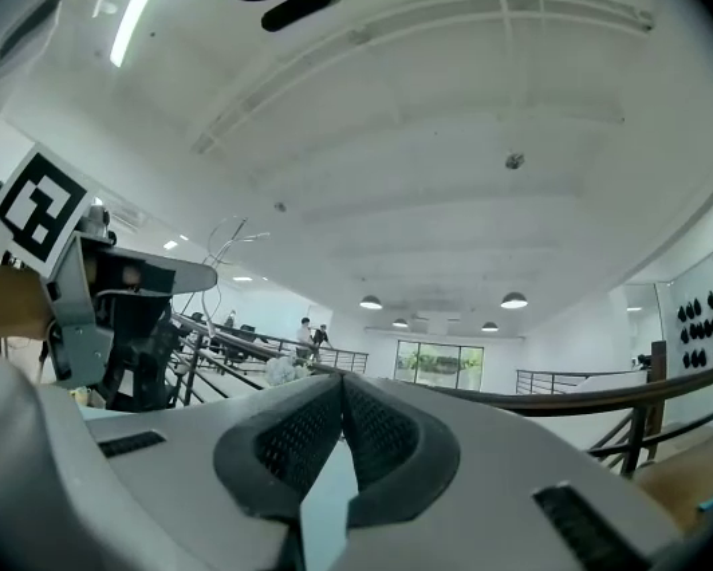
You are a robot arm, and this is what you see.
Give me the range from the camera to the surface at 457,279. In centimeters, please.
507.4cm.

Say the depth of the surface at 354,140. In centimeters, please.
228.8cm.

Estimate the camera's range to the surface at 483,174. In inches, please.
92.2in.

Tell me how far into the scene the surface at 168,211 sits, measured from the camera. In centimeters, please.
270.9cm.

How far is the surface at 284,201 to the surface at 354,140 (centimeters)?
197.4cm.

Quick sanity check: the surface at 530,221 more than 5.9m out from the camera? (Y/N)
N.

